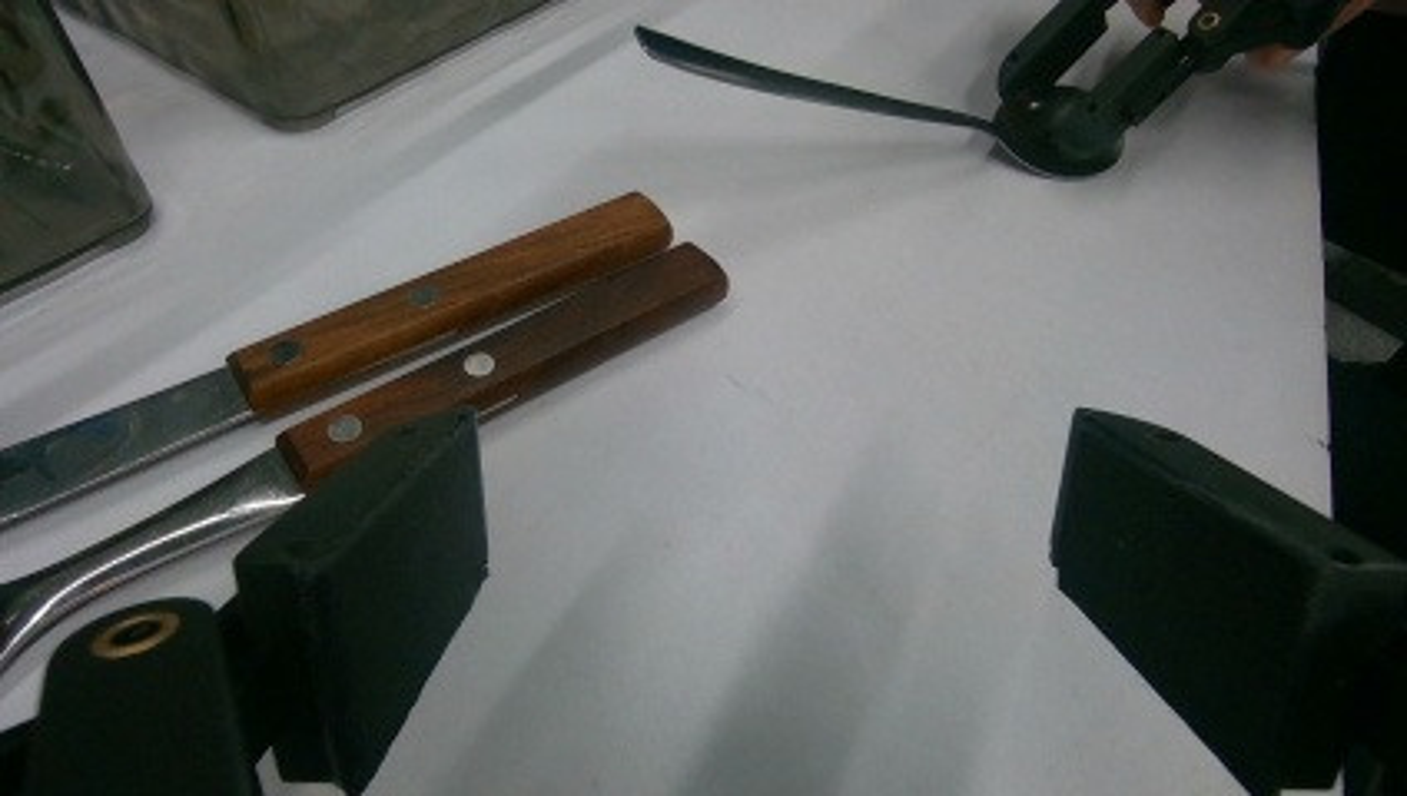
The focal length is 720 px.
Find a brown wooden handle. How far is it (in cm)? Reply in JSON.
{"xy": [296, 366], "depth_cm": 13.5}
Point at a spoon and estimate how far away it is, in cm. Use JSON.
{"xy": [1043, 127], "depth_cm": 22.9}
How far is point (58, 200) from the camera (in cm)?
14.1
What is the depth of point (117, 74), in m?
0.188
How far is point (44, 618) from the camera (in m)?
0.111
